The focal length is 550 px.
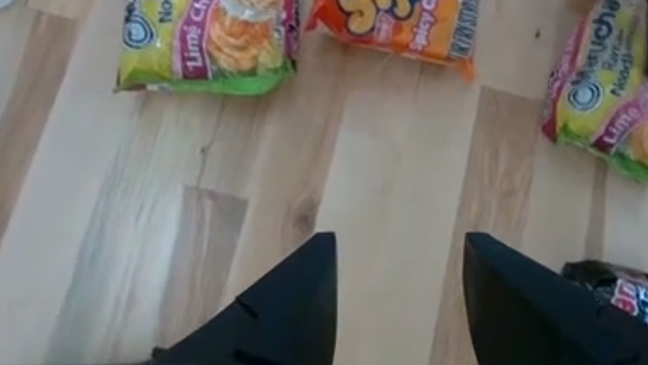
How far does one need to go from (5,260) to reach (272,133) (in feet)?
0.561

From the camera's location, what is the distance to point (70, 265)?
0.328 metres

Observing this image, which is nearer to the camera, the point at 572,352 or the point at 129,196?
the point at 572,352

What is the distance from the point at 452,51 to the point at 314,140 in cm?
10.4

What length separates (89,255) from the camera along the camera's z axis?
0.330 metres

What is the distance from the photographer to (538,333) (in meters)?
0.072

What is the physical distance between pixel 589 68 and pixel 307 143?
7.28 inches

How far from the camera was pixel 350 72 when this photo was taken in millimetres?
365

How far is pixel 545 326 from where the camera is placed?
0.070 m

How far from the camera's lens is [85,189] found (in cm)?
33.6

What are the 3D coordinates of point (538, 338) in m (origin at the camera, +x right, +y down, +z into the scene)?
(0.028, 0.021, 0.072)

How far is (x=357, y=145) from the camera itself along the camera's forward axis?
35.7cm

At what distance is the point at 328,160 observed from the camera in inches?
13.91

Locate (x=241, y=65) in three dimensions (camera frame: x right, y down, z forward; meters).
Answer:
(-0.048, -0.069, 0.326)

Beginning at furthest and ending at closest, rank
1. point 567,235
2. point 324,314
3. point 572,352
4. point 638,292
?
point 567,235 → point 638,292 → point 324,314 → point 572,352

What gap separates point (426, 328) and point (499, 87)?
17.0 cm

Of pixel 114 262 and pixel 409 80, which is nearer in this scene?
pixel 114 262
